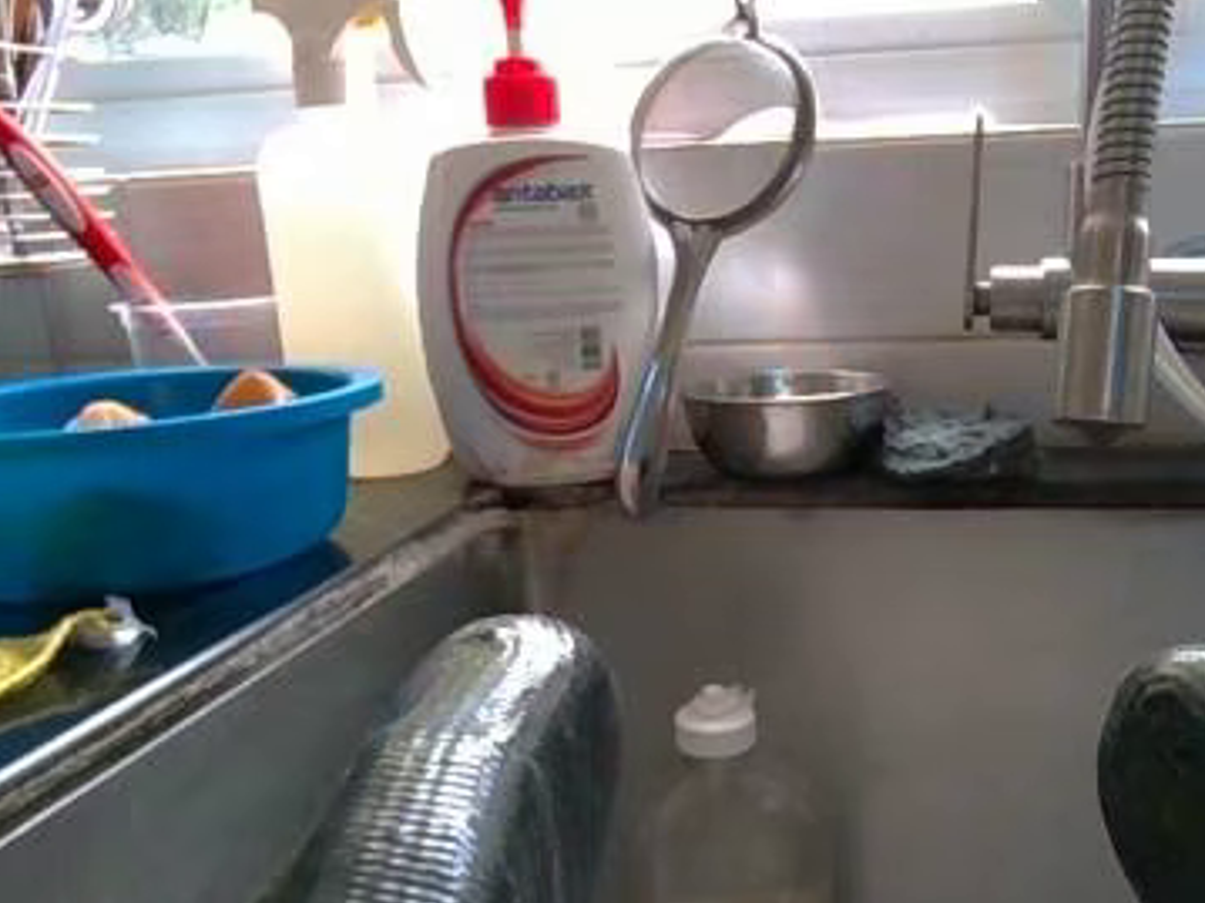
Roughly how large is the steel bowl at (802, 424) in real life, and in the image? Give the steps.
Actual size: about 7.7 cm
Opposite edges: (689, 424), (881, 424)
Size in pixels = 881 - 689 = 192 px
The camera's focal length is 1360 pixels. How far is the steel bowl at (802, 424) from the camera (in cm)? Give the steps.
Distance from the camera = focal length * actual size / size in pixels = 1360 * 7.7 / 192 = 54.5 cm
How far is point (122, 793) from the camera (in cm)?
31.6
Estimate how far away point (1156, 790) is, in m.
0.098
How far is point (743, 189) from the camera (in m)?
0.550
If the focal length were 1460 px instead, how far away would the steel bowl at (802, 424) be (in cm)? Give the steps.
Distance from the camera = focal length * actual size / size in pixels = 1460 * 7.7 / 192 = 58.6 cm
